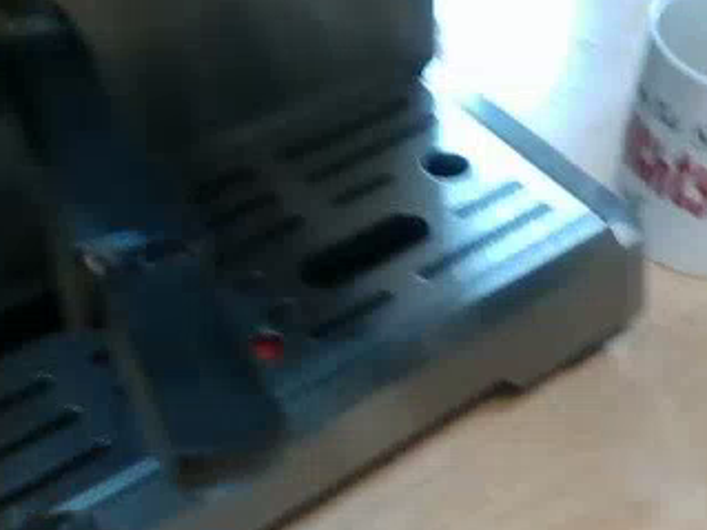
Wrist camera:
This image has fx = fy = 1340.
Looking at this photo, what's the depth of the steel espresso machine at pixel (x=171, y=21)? 45.7 centimeters.
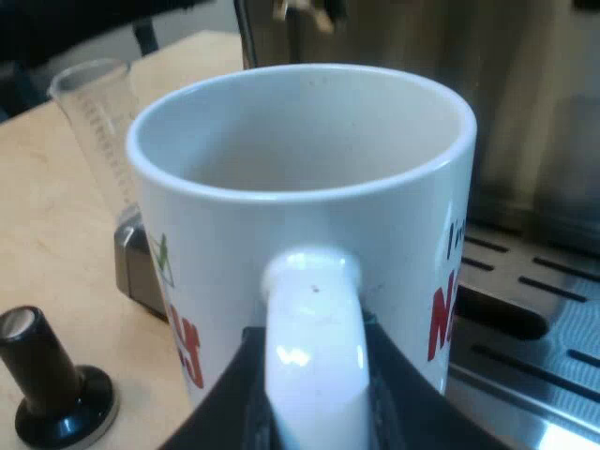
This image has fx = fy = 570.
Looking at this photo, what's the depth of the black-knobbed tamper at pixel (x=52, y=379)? 27.6 centimeters.
